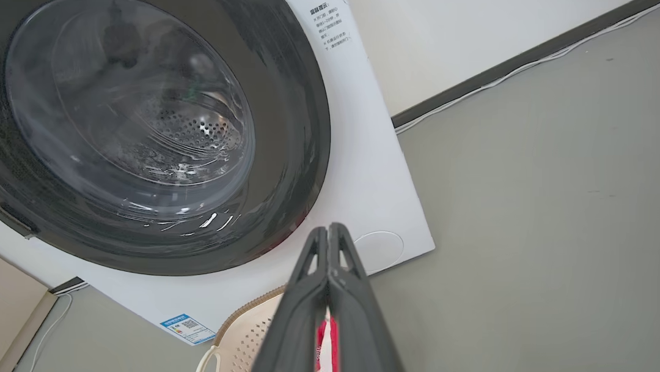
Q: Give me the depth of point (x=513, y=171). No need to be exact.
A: 70 centimetres.
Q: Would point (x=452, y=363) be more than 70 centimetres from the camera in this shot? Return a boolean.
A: False
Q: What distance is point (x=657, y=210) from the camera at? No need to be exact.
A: 49 centimetres.
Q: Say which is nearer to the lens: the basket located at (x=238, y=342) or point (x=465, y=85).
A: The basket located at (x=238, y=342).
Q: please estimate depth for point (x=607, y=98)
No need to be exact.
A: 74 centimetres.
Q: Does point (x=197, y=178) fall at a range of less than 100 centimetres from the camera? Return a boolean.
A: True
